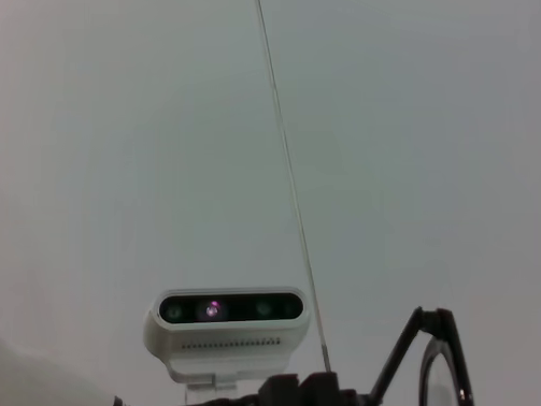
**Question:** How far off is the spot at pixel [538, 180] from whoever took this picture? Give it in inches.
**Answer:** 30in

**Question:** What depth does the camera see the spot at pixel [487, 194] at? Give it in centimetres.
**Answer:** 75cm

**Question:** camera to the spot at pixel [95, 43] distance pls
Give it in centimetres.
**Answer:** 76cm

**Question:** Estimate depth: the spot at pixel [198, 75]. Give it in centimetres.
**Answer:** 76cm

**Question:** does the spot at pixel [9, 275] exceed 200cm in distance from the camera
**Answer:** no

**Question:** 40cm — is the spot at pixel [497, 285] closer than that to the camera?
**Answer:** no

